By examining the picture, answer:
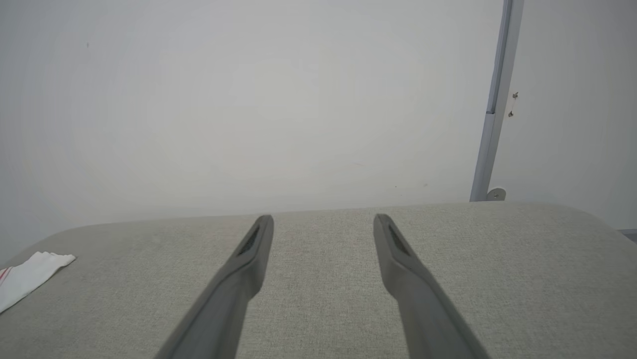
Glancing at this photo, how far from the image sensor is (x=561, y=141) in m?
0.484

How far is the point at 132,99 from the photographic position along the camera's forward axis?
1.513 feet

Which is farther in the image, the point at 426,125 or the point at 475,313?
the point at 426,125

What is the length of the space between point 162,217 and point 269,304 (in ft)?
1.541

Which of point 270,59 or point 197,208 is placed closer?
point 270,59

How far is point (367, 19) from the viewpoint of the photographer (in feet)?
1.259

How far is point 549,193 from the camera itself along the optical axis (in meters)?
0.539

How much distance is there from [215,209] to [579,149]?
2.629 feet

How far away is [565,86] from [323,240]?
0.534 metres

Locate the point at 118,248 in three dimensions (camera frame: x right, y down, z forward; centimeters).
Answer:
(-34.8, 12.1, 42.0)

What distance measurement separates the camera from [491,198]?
563mm

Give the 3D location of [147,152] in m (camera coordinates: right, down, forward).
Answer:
(-0.360, -0.055, 0.515)

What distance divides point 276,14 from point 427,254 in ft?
1.356

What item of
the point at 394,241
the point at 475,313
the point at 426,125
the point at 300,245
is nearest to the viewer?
the point at 394,241

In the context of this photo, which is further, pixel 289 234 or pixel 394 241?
pixel 289 234

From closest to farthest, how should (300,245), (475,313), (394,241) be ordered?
(394,241), (475,313), (300,245)

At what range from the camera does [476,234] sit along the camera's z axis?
31.0cm

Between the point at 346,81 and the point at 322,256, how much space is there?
297 mm

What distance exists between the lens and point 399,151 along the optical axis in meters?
0.478

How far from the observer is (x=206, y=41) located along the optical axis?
40.8cm

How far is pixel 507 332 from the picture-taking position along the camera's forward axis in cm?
20.4

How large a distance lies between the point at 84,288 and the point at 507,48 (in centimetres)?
78.3

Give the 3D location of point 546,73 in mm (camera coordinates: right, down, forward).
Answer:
(423, -194, 432)
